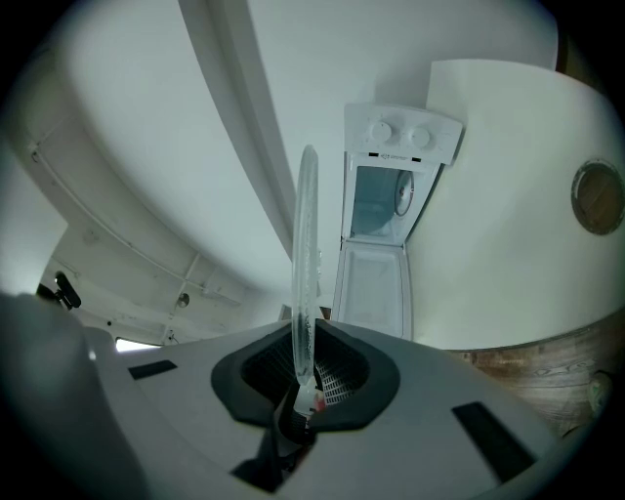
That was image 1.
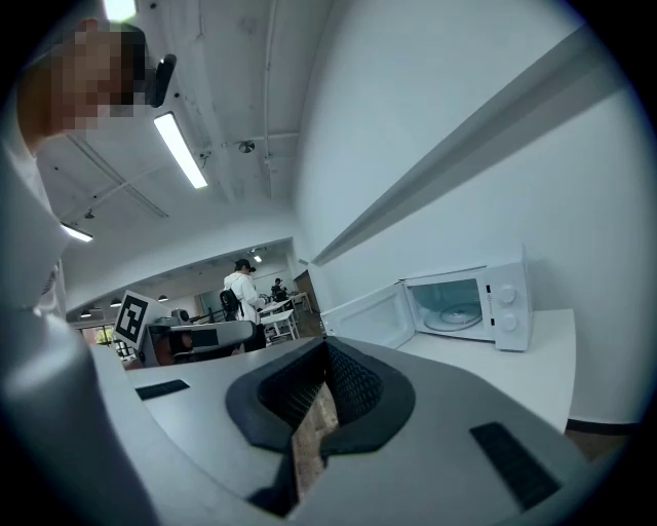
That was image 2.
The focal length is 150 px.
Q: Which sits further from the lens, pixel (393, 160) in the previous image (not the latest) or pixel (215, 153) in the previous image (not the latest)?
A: Pixel (215, 153) in the previous image (not the latest)
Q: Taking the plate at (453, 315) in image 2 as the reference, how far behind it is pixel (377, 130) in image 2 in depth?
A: 18.8 centimetres
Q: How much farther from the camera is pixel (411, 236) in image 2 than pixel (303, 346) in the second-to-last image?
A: 85.8 centimetres
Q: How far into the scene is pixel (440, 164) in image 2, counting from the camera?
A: 59.8 centimetres
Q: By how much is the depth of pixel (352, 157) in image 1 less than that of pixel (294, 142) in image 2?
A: 166.2 centimetres
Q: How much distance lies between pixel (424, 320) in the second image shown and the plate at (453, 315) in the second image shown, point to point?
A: 12.5 centimetres
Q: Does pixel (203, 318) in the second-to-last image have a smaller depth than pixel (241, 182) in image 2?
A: Yes
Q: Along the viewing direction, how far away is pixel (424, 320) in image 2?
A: 59.8 centimetres
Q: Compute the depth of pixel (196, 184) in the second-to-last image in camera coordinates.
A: 74.7 centimetres
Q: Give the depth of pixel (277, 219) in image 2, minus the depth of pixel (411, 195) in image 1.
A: 292.3 centimetres
